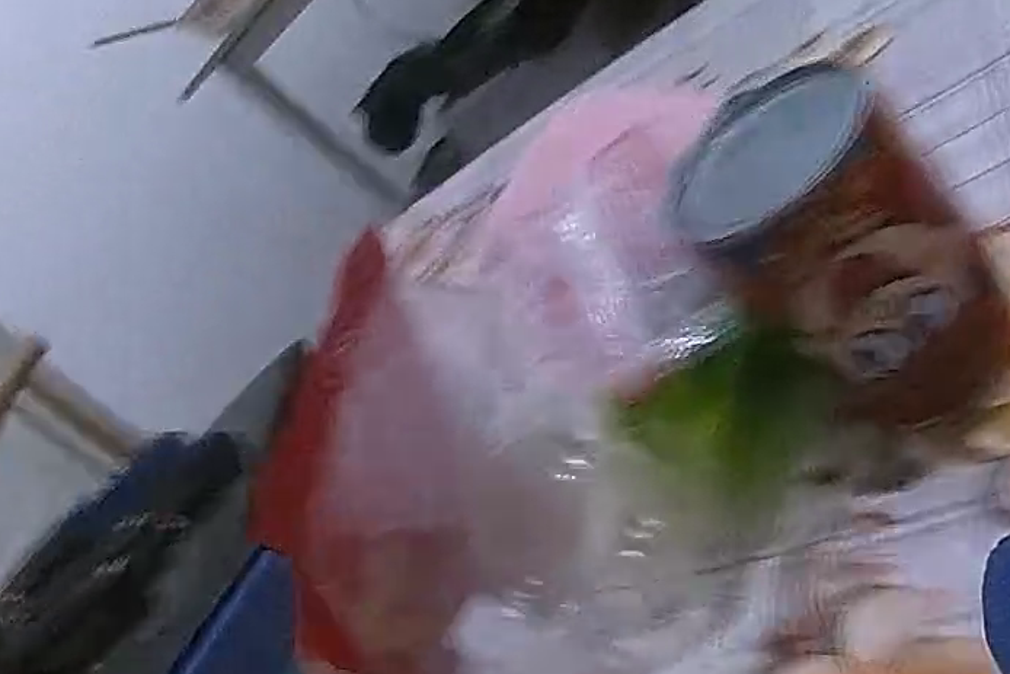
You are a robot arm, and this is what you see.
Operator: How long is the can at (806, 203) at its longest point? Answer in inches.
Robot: 4.3
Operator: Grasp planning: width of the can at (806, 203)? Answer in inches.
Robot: 2.2
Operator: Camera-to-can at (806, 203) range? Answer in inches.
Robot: 8.0
